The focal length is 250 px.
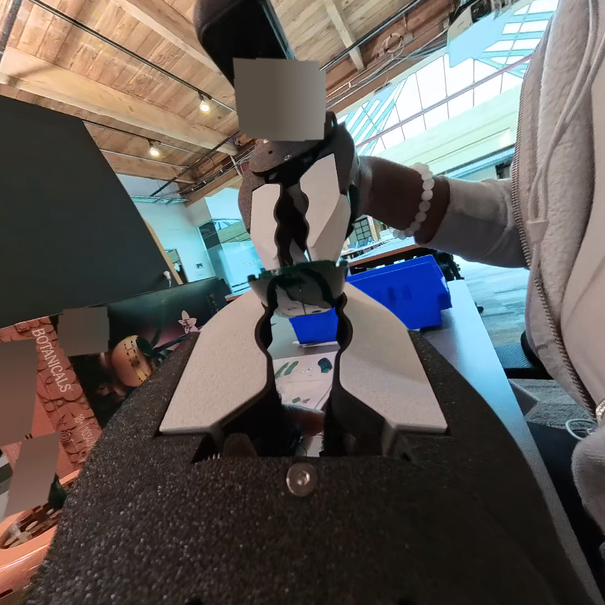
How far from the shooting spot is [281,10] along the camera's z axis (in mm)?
2631

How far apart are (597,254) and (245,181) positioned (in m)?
0.222

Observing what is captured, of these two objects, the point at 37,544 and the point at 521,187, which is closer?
the point at 37,544

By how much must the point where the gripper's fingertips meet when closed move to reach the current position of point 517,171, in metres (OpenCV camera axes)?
(0.164, -0.091, 0.050)

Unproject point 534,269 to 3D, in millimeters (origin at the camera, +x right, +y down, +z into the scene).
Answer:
(157, -22, 172)

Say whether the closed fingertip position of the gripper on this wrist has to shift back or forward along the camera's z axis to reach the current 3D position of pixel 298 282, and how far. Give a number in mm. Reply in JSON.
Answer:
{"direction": "back", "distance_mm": 56}

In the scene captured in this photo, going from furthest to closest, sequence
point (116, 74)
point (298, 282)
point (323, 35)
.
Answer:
point (323, 35) > point (116, 74) > point (298, 282)

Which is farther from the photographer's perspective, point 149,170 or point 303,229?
point 149,170

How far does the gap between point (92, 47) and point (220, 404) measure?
4.006 metres

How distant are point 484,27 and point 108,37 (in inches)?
147.11

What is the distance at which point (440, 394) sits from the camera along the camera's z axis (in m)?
0.070

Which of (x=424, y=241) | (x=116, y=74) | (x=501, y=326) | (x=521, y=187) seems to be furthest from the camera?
(x=116, y=74)

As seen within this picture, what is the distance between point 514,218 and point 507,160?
587.4 cm

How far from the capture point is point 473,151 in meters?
4.694

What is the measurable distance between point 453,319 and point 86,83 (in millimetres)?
4203

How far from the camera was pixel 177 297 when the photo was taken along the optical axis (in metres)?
0.377

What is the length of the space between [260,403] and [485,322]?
2357mm

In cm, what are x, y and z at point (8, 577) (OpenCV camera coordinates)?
(-12.9, 12.1, 11.2)

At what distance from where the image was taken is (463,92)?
4339 mm

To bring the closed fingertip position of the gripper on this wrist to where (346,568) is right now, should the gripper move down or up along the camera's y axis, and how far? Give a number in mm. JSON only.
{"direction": "down", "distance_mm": 50}

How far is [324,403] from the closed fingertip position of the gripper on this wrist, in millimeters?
201

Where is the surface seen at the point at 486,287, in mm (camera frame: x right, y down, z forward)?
(1961, -160, 2707)

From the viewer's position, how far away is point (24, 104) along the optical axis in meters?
0.452

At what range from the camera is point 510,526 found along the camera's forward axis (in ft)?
0.151

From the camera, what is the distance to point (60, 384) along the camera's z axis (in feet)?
0.819

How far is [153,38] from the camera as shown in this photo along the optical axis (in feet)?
8.334

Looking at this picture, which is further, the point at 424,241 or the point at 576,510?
the point at 424,241
